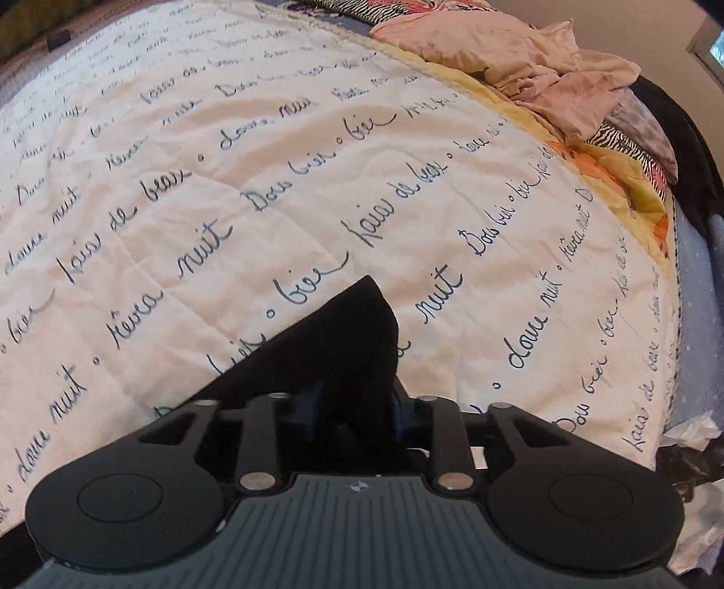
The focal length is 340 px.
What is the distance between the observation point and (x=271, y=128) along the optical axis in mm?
221

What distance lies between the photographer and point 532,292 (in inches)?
8.14

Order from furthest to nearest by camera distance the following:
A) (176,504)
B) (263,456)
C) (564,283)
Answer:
(564,283) > (263,456) > (176,504)

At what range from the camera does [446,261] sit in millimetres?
203

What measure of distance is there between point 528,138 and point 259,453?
0.375 meters

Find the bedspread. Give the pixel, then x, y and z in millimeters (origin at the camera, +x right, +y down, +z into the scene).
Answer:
(317, 149), at (-27, -110, 223)

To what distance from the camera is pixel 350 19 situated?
0.474 m

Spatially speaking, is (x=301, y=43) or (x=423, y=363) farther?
(x=301, y=43)

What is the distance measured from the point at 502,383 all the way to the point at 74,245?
11.14 inches

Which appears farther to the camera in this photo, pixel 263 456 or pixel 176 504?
pixel 263 456

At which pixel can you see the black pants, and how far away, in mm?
(335, 345), 152 mm

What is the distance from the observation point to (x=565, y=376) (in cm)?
17.9

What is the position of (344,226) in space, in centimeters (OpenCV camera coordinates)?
(-0.7, -4.6, 20.0)

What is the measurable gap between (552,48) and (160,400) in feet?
2.674

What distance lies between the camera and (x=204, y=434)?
0.074 m

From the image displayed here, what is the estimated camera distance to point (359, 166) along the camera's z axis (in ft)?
0.729

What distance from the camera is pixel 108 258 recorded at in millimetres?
165

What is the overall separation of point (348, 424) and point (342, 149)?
18.6 cm

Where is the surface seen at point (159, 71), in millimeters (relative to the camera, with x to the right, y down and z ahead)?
(-205, -242, 245)
